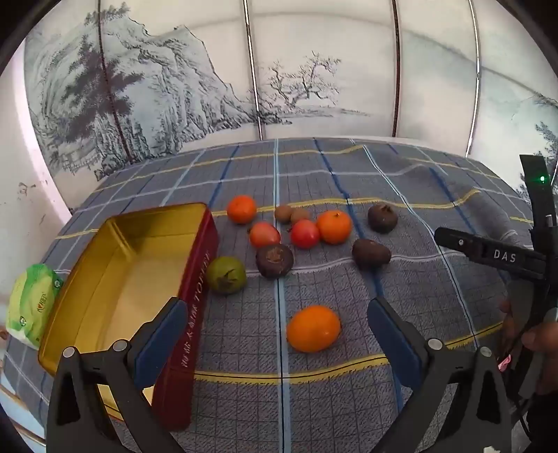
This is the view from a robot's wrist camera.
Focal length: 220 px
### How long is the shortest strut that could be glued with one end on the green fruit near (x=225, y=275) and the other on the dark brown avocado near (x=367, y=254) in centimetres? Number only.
10.5

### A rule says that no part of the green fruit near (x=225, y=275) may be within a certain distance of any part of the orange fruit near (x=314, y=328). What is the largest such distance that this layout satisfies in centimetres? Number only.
6.0

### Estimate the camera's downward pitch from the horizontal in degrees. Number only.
40

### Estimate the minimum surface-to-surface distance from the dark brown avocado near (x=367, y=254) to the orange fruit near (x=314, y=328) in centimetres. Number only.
6.9

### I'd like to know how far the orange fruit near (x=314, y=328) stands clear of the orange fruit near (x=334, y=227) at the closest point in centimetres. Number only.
9.3

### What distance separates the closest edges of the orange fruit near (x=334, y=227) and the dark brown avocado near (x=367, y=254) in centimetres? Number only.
2.1

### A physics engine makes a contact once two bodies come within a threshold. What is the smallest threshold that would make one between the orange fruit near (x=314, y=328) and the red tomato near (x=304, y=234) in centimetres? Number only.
8.7

